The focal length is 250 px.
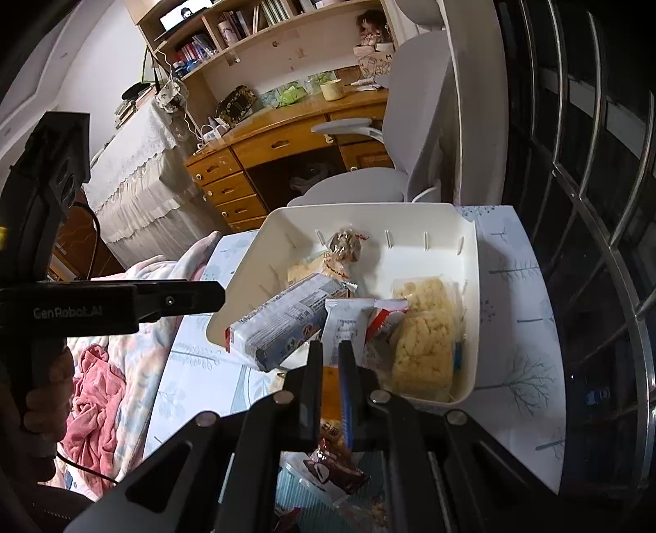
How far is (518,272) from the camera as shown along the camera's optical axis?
0.988 ft

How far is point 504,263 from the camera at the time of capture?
0.317 m

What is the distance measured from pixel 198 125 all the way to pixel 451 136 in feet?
4.791

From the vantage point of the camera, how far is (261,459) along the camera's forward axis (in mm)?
51

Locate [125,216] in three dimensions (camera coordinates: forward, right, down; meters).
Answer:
(1.419, -1.562, -0.501)

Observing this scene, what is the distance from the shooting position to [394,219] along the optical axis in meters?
0.366

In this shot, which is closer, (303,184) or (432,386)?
(432,386)

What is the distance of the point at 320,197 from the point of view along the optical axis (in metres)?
0.924

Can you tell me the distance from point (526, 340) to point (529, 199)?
1.614 ft

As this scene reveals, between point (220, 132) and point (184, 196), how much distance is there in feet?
1.476

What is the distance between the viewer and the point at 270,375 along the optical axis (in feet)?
1.119

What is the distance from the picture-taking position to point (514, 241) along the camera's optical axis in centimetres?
33.0

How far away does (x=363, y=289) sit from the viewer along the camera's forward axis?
373mm

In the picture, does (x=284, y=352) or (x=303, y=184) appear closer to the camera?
(x=284, y=352)

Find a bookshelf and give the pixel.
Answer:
(254, 24)

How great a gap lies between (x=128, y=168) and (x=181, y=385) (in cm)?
170.1

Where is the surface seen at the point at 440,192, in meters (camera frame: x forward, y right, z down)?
(0.568, 0.283, -0.226)

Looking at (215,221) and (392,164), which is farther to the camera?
(215,221)
